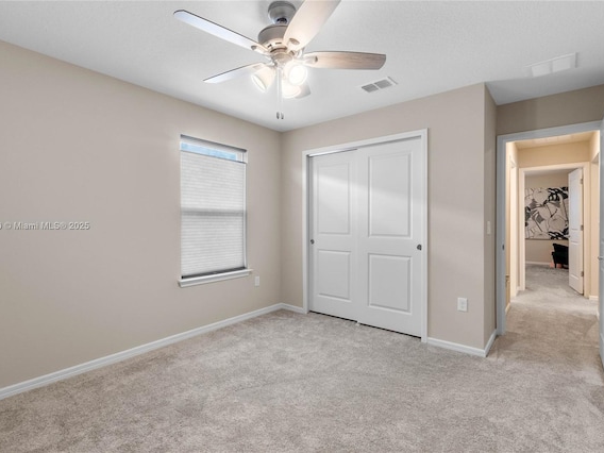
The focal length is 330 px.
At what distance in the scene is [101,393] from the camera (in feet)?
7.59

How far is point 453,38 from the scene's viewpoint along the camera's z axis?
2274 mm

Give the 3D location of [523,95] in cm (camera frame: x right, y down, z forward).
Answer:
(217, -129, 328)

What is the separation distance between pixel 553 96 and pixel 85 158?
4.34 meters

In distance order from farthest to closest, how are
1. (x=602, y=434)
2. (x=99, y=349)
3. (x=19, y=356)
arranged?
(x=99, y=349) → (x=19, y=356) → (x=602, y=434)

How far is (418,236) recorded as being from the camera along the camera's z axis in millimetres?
3449

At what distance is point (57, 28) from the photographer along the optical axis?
6.91 feet

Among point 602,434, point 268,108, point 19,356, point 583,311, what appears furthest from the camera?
point 583,311

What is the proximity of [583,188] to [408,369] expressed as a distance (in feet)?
15.2

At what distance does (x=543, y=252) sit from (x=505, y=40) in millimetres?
8202

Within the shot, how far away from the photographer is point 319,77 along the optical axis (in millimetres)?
2862

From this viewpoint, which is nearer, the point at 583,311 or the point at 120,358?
the point at 120,358

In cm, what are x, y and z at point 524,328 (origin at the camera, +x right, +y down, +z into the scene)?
(254, 116, 381)

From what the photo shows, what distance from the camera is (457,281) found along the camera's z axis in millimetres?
3179

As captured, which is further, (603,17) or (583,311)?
(583,311)

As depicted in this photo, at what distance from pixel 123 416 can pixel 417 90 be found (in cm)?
354

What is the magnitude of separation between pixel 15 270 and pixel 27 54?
5.16 feet

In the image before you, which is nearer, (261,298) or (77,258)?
(77,258)

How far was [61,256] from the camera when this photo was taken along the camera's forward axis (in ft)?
8.25

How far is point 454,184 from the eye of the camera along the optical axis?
318 centimetres

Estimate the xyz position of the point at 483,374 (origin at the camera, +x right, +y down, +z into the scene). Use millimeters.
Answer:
(1443, 1182, 2657)

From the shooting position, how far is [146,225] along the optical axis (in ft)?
10.1

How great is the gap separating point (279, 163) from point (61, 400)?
3422 mm
